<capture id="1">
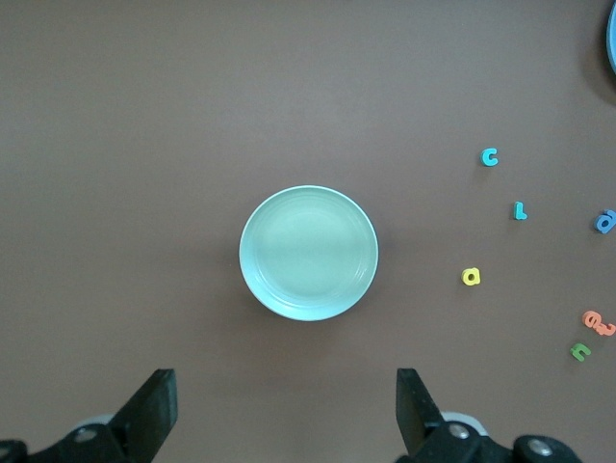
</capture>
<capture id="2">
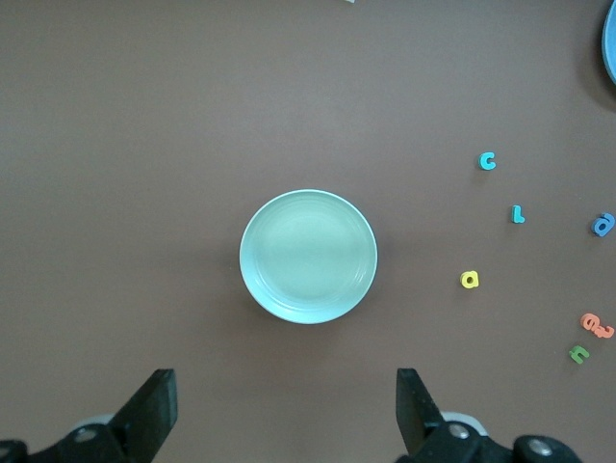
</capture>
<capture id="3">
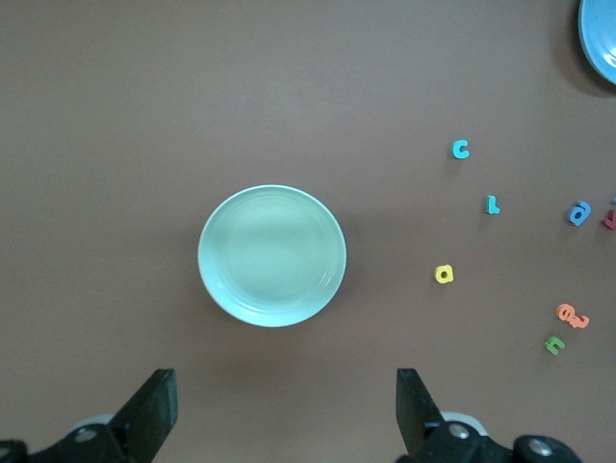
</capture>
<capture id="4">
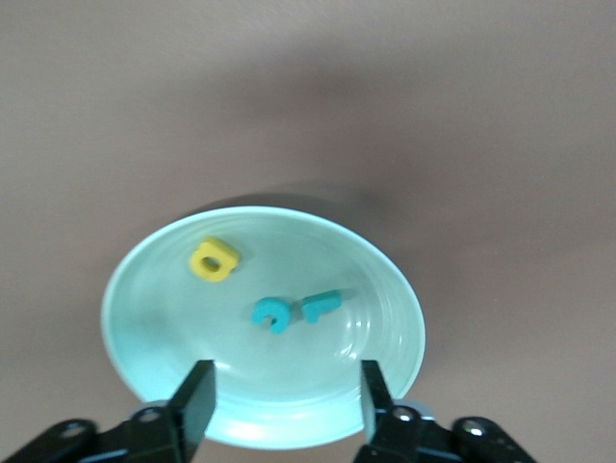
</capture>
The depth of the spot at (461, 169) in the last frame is 20 centimeters.
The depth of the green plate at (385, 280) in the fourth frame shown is 21 centimeters.
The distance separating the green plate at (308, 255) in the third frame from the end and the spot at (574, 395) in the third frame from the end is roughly 49 centimeters.
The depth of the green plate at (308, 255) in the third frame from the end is 56 centimeters.
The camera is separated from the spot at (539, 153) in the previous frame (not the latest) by 52 centimeters.
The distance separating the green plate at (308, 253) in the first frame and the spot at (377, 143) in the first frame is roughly 19 centimeters.
